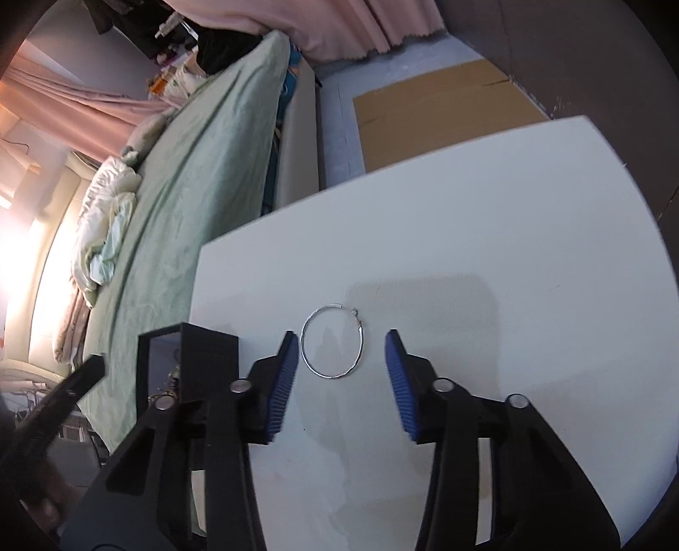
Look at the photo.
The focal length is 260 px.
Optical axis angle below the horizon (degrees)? 55 deg.
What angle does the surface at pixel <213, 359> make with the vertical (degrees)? 3 deg.
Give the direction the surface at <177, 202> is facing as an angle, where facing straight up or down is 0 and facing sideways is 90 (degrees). 3 deg.
